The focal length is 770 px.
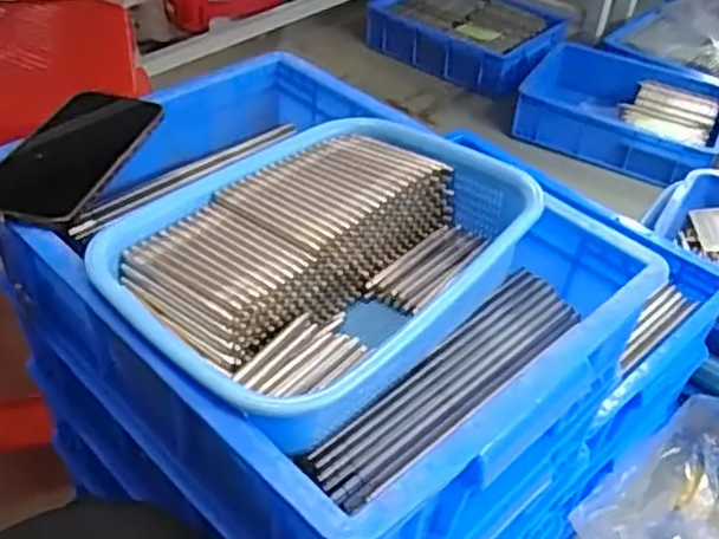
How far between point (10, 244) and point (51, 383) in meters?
0.192

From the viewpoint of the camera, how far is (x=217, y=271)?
485 millimetres

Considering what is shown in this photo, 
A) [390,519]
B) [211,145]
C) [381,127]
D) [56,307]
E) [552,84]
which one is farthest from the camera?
[552,84]

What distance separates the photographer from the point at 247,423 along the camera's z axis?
1.288ft

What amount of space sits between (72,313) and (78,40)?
1.327 feet

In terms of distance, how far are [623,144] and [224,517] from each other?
4.168 feet

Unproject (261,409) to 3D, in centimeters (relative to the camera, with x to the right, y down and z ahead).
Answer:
(-4.9, 7.1, 39.0)

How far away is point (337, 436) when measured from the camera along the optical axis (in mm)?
465

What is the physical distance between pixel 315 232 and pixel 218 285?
0.275 feet

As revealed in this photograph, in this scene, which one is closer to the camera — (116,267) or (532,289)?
(116,267)

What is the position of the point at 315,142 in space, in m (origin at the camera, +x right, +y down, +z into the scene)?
(-0.035, -0.100, 0.608)

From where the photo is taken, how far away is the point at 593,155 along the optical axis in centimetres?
155.1

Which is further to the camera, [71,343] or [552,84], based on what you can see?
[552,84]

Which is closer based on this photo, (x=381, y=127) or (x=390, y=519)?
(x=390, y=519)

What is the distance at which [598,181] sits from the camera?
155.5cm

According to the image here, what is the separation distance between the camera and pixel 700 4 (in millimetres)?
1888

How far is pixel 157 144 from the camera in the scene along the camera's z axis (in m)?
0.648

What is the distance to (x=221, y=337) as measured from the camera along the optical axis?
462 millimetres

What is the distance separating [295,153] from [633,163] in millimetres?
1109

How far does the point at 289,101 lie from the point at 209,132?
3.19 inches

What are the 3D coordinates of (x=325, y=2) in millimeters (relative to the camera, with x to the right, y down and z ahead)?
(-78, -614, 1772)

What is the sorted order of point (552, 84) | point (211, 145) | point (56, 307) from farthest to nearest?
point (552, 84), point (211, 145), point (56, 307)

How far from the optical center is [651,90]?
165.0 cm
